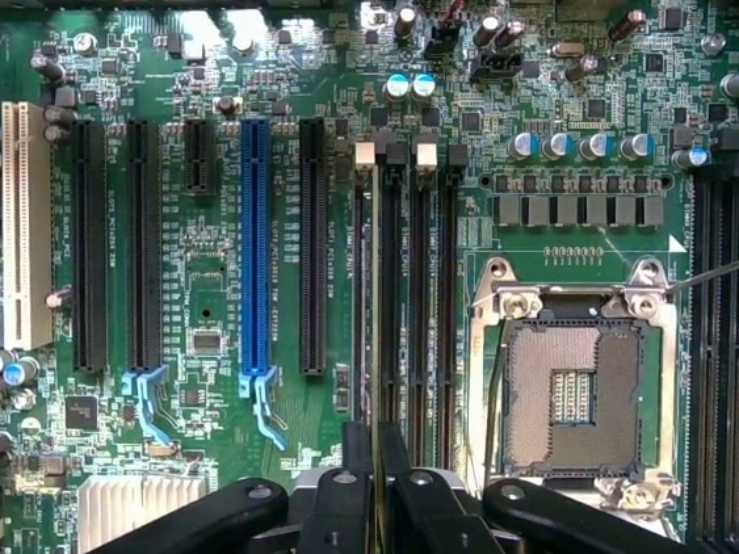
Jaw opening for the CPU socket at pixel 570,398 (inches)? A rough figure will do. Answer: 2
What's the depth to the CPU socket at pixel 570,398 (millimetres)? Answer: 189
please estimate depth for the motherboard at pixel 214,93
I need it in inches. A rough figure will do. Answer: 7
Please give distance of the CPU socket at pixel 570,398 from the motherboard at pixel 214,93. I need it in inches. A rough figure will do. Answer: 7
